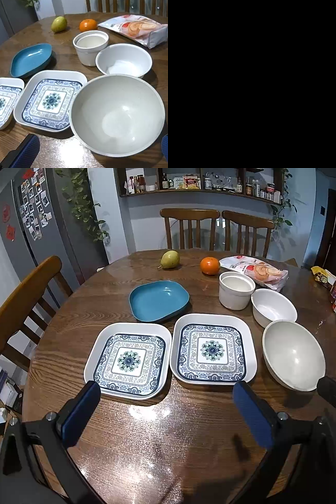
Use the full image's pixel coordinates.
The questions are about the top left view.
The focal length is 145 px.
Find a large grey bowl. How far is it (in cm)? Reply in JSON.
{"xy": [117, 113], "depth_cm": 25.9}
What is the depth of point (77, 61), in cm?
37.8
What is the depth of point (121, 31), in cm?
41.5
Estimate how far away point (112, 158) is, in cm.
21.5
